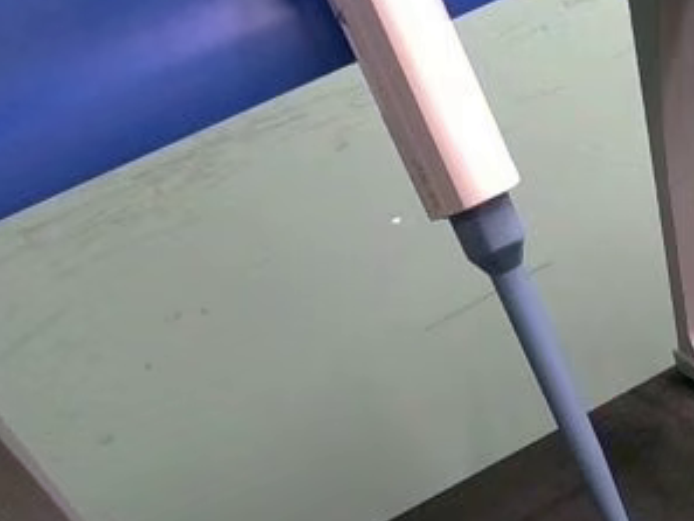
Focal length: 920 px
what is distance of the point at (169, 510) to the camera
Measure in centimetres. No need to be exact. 71cm
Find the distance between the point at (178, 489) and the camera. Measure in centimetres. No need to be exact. 71cm
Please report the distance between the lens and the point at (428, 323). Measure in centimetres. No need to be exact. 73cm
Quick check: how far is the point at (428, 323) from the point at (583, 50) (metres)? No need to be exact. 0.24m
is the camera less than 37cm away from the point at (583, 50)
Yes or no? No
